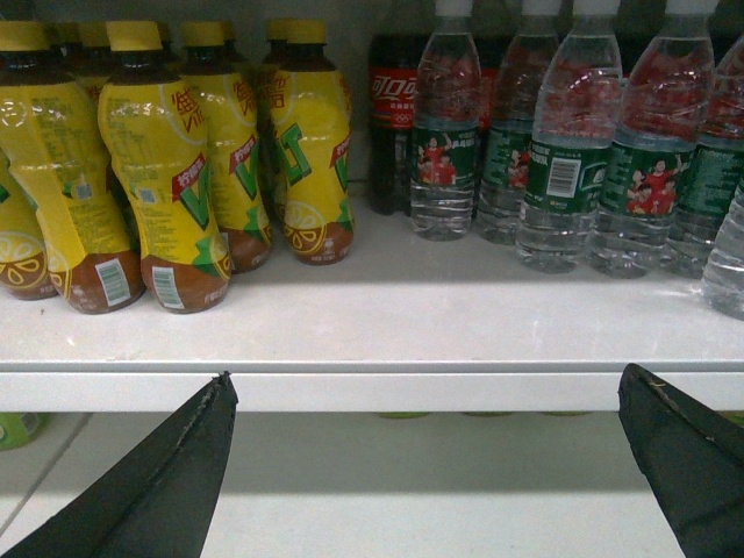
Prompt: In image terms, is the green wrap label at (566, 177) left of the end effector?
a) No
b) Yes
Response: a

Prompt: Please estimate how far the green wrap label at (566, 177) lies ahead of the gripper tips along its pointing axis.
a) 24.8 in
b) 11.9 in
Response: b

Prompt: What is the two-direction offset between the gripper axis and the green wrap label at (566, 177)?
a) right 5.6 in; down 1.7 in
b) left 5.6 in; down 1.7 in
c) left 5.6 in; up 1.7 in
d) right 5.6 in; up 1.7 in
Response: a

